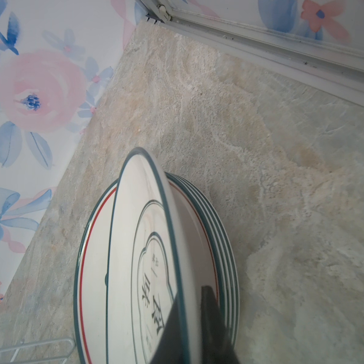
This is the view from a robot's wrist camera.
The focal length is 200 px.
Q1. distance camera the top plate @ [145, 252]
A: 3.8 inches
B: 6.5 inches
C: 2.2 inches
A1. B

Q2. Of the point at [219, 161] and the point at [163, 123], which has the smaller depth?
A: the point at [219, 161]
B: the point at [163, 123]
A2. A

Q3. Find the depth of the point at [51, 55].
A: 6.7 inches
B: 3.2 inches
C: 29.8 inches
D: 14.2 inches
A3. D

Q4. depth from camera for the point at [314, 218]
A: 1.1 inches
B: 2.5 inches
C: 5.4 inches
A4. C

Q5. State how much farther from the camera the point at [73, 209] is than the point at [276, 149].
A: 16.4 inches
B: 2.4 inches
C: 4.5 inches
D: 8.6 inches
A5. D

